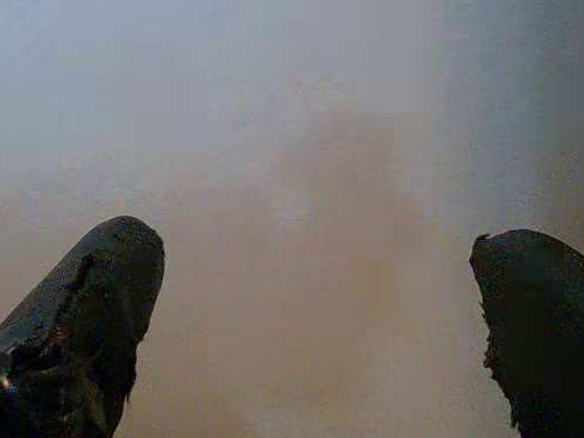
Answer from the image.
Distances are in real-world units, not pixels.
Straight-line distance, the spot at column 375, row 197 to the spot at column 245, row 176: 7.8 centimeters.
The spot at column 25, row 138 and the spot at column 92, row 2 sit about 9.3 centimeters from each other.
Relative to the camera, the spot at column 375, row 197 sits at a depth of 28.2 centimeters.
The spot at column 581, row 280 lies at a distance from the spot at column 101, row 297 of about 7.6 centimeters.
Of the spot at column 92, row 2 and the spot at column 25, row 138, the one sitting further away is the spot at column 25, row 138.
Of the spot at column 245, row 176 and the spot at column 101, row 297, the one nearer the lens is the spot at column 101, row 297.
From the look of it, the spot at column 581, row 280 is 7.7 centimeters from the camera.
